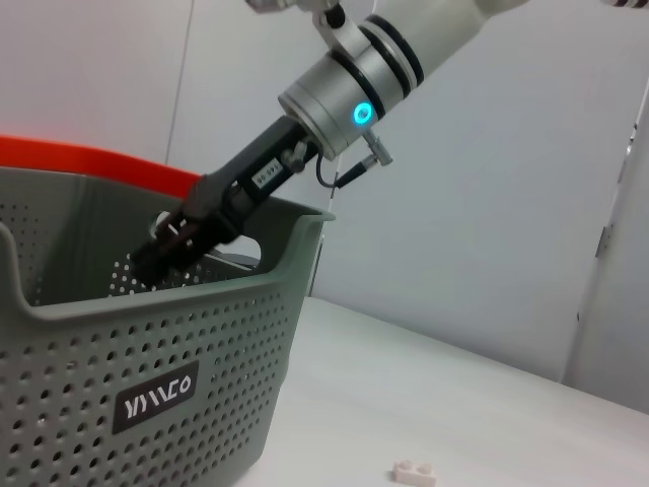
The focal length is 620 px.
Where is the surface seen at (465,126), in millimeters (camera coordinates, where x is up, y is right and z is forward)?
(177, 214, 904)

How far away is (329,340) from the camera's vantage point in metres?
0.806

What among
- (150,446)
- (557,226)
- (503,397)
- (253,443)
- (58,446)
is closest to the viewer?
(58,446)

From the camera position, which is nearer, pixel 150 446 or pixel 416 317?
pixel 150 446

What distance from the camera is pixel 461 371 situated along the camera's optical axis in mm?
800

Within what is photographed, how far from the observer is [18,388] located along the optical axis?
0.235 m

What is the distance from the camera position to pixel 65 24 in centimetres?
50.1

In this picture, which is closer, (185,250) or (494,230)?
(185,250)

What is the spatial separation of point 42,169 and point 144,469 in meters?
0.292

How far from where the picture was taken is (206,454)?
36.6cm

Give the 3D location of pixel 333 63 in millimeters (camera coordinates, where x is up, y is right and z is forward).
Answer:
(124, 10, 416)

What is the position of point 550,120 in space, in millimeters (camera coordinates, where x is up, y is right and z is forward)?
(176, 319, 859)

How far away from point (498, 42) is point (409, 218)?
0.917 ft

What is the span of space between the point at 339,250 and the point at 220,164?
329 mm

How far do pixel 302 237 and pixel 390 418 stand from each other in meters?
0.289

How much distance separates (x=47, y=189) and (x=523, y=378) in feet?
2.085

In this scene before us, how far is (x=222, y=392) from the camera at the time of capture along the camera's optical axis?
364mm

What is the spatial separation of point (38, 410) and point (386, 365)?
1.813 feet

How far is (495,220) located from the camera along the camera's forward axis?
90.0 centimetres

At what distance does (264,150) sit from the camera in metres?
0.420

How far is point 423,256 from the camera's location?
946mm

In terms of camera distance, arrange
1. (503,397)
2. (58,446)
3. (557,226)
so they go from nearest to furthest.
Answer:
(58,446), (503,397), (557,226)

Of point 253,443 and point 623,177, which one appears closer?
point 253,443
